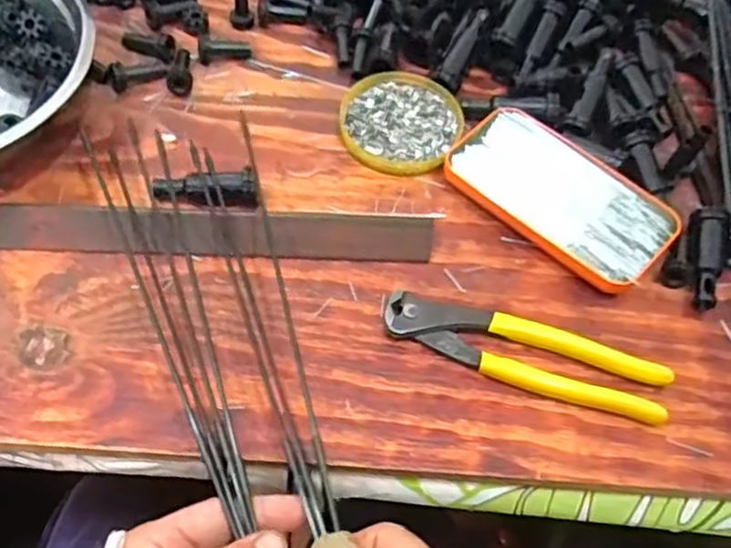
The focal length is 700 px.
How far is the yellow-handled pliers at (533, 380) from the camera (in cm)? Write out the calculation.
Edges: (384, 321), (667, 411)
Actual size across the view ≈ 17.2 cm
Apparent size = √((667 - 384)² + (411 - 321)²) = 297 px
Distance = focal length × actual size / apparent size = 700 × 17.2 / 297 = 40.5 cm
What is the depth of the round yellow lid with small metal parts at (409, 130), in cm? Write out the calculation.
Edges: (339, 123), (465, 123)
Actual size across the view ≈ 8.7 cm
Apparent size = 465 - 339 = 126 px
Distance = focal length × actual size / apparent size = 700 × 8.7 / 126 = 48.3 cm
